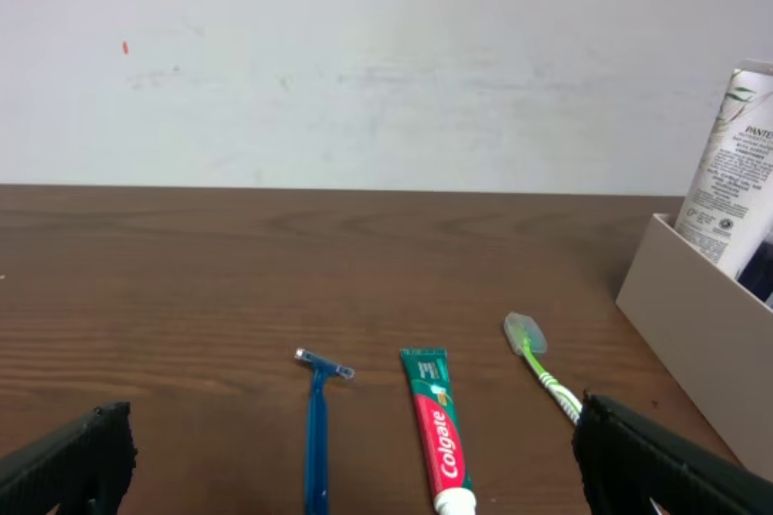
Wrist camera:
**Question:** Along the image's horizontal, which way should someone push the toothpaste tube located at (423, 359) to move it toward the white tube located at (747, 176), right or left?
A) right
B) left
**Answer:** A)

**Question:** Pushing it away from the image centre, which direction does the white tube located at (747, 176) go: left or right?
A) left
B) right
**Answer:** B)

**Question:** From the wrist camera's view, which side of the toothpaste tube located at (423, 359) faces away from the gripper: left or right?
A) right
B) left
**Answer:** A)

